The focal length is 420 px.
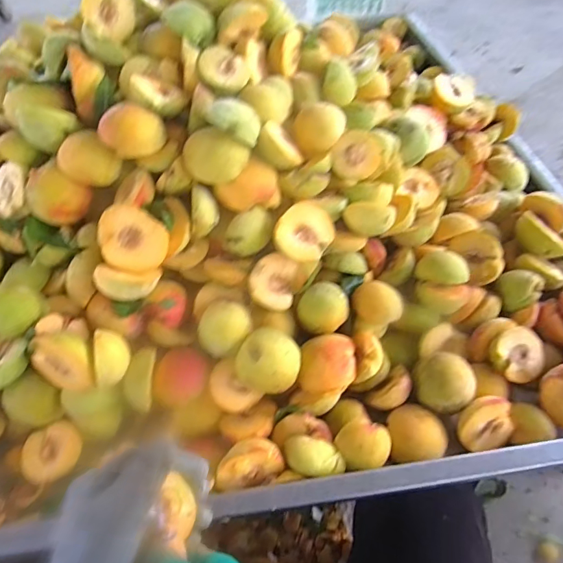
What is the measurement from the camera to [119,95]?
1.620ft

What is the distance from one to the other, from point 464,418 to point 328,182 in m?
0.30

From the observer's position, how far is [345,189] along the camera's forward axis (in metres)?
0.51

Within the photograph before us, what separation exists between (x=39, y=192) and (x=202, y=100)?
0.20 m

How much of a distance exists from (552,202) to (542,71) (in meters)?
1.53

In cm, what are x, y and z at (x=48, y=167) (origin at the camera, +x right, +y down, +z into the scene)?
(-25.3, -12.4, 45.9)

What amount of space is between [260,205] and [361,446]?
27.8 centimetres

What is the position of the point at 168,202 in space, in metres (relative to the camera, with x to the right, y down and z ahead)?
(-0.126, -0.088, 0.468)

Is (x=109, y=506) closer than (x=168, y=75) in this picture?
Yes

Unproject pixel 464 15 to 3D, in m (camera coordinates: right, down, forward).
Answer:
(0.922, -1.339, 2.120)

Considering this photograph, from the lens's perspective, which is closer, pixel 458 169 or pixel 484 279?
pixel 484 279

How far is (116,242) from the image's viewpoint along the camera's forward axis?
44.6cm

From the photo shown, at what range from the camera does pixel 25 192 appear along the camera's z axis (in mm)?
454

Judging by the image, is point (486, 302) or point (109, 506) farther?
point (486, 302)

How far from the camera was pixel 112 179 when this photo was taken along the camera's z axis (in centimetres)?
47.9

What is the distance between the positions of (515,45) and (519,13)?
14.17 inches

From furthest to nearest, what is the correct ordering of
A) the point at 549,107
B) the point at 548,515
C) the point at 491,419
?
the point at 549,107
the point at 548,515
the point at 491,419

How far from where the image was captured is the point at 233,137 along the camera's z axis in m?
0.43

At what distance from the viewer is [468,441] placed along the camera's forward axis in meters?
0.44

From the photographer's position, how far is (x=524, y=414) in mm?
456

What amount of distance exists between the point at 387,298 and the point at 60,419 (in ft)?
1.29

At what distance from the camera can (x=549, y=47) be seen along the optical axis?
72.27 inches

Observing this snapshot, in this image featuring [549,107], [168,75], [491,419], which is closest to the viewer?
[491,419]
